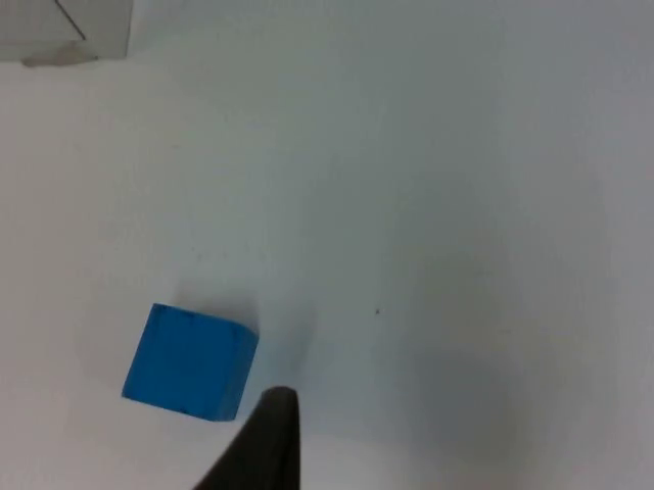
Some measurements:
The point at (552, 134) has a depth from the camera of 0.375 metres.
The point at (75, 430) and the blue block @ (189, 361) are 0.096 metres apart.
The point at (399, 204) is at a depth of 0.371 metres.
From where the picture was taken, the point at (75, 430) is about 0.350 metres away.
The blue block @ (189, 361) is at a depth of 0.306 metres.
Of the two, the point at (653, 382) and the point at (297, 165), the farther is the point at (297, 165).
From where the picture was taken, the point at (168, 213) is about 0.383 metres away.
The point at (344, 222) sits 0.371 metres from the camera.
